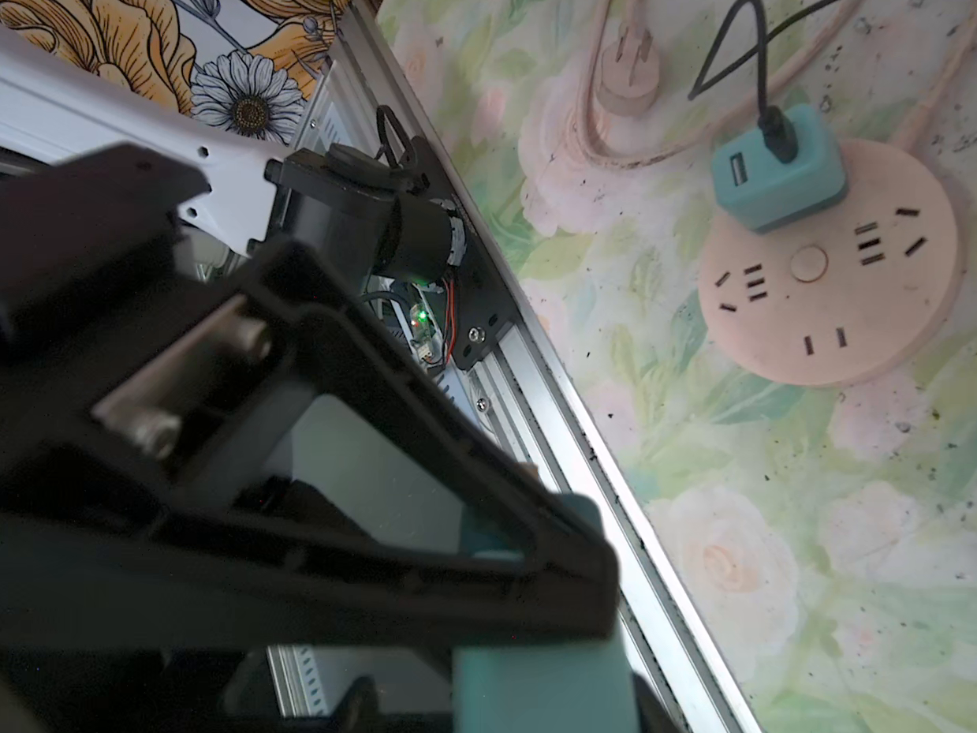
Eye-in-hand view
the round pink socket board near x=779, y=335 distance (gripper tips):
0.21 meters
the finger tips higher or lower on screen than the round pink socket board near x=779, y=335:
lower
